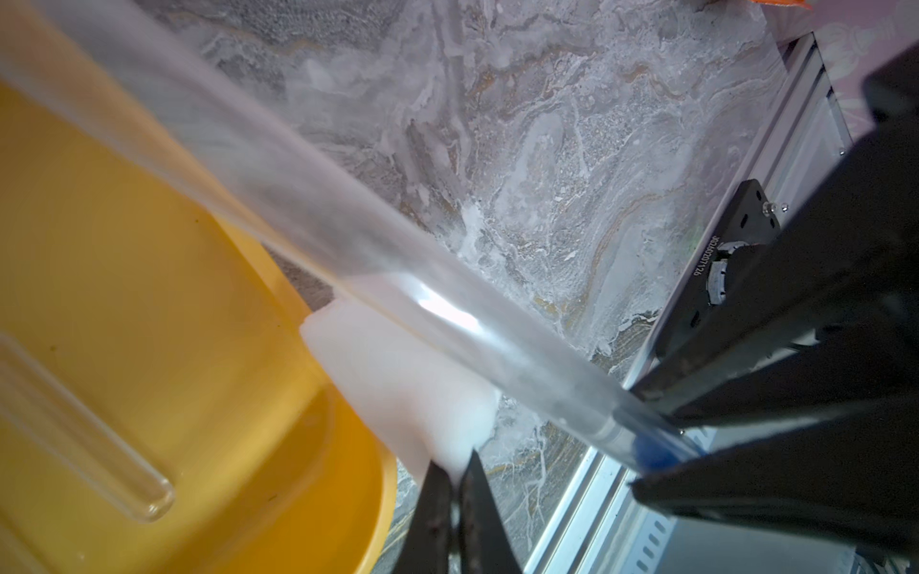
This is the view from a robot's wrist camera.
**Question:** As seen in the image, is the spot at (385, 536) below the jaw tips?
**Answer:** yes

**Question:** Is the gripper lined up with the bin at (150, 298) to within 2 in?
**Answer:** no

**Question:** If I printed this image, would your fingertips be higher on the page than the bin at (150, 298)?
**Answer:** no

